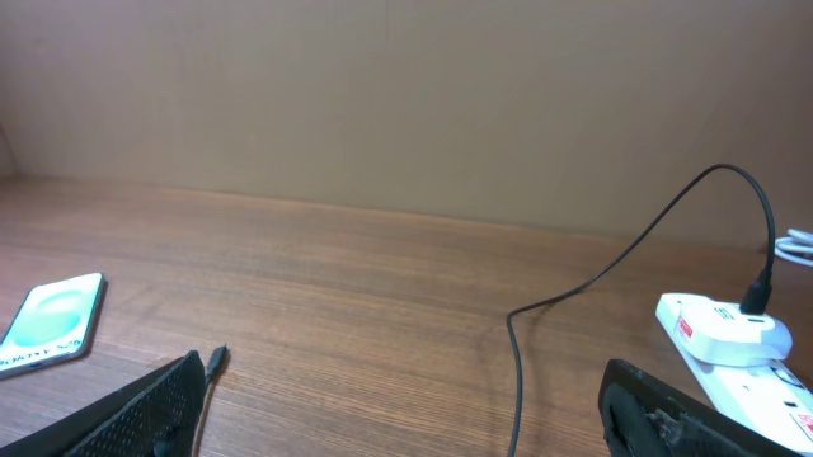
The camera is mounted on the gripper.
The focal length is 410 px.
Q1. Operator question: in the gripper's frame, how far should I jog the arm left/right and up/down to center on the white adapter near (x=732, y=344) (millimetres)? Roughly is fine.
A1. Go 246 mm right and 136 mm down.

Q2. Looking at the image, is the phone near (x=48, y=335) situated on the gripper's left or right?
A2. Pretty sure it's left.

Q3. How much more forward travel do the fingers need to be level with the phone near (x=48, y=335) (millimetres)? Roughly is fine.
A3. 228 mm or so.

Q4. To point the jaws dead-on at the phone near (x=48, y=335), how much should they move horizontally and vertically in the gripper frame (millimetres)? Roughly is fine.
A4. It's 329 mm left and 177 mm down in the gripper's frame.

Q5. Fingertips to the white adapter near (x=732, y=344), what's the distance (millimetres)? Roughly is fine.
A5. 329 mm from the fingertips.

